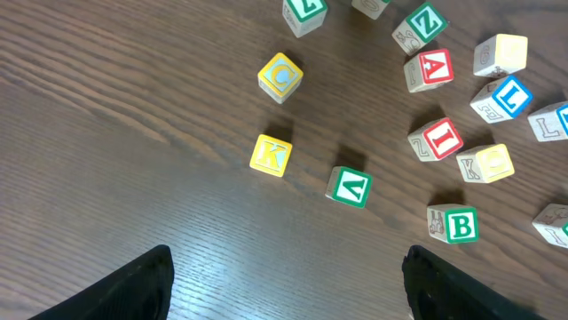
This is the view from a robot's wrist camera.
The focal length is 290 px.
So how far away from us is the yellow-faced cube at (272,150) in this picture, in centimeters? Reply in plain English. The yellow-faced cube at (272,150) is at a depth of 24.8 centimeters.
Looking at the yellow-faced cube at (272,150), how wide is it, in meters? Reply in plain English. In reality, the yellow-faced cube at (272,150) is 0.030 meters wide.
